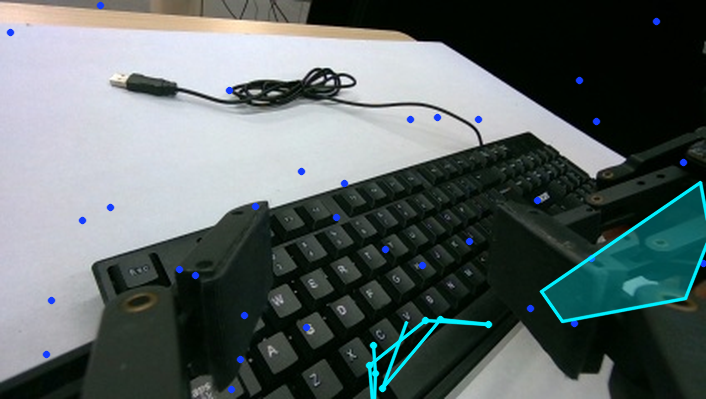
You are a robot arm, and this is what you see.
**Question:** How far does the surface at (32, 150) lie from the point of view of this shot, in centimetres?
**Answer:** 20.7 centimetres

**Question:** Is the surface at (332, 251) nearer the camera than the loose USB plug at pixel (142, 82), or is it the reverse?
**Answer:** the surface at (332, 251)

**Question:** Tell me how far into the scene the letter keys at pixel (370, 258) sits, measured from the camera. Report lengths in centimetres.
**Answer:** 19.7 centimetres

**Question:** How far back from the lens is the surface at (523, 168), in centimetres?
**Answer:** 33.8 centimetres

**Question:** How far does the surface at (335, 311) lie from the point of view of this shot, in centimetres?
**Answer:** 16.7 centimetres

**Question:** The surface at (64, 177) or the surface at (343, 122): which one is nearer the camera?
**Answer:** the surface at (64, 177)

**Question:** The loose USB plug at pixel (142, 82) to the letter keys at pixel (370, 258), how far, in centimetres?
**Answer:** 22.4 centimetres

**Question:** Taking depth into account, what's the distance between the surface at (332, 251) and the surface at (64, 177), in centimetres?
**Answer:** 15.6 centimetres

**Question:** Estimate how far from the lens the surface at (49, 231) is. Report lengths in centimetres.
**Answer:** 17.5 centimetres

